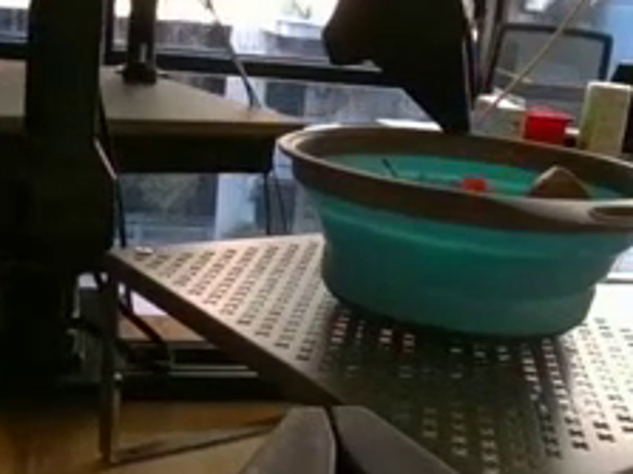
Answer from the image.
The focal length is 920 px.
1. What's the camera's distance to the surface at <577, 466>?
13.3 in
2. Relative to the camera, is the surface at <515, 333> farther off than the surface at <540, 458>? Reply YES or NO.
YES
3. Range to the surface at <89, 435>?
23.6 in
